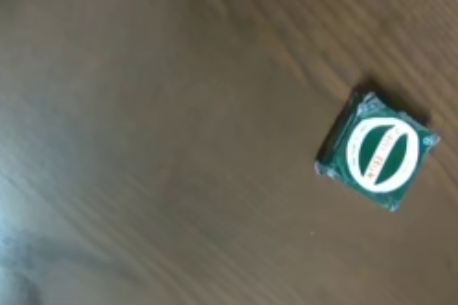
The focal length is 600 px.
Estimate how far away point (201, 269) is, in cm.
42.7
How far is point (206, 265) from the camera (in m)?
0.43
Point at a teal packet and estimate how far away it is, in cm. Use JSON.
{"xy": [376, 147], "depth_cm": 41.3}
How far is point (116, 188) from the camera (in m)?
0.41
